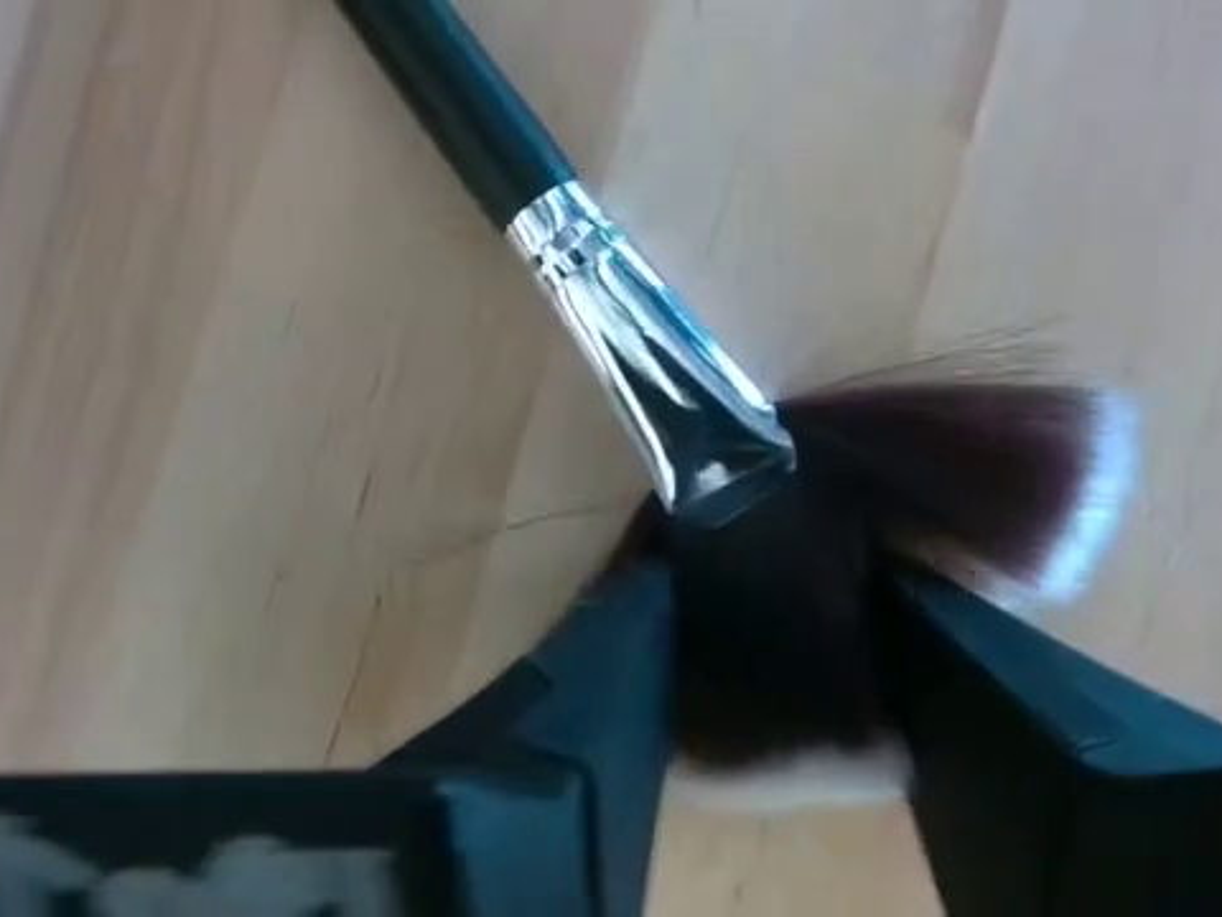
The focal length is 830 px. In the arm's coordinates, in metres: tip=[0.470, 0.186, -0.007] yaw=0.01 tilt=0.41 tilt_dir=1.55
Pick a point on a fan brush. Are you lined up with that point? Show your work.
Fan brush: at (663, 383)
Going straight down, the gripper lands at: (785, 591)
Error right in the image ≈ -0.015 m
Error up in the image ≈ 0.025 m
Image right, in the arm's axes = (cos(yaw), sin(yaw)) = (cos(0.01), sin(0.01)) = (1.000, 0.010)
Image up, in the arm's axes = (-sin(yaw), cos(yaw)) = (-0.010, 1.000)
Move = error right × image right + error up × image up = -0.015 × (1.000, 0.010) + 0.025 × (-0.010, 1.000) = (-0.015, 0.025) m
Target = tip + move = (0.470, 0.186) + (-0.015, 0.025) = (0.455, 0.211) m
Distance to move = √((-0.015)² + 0.025²) = 0.029 m
Lined up (within 0.02 m)? 0.029 ≥ 0.02, so no
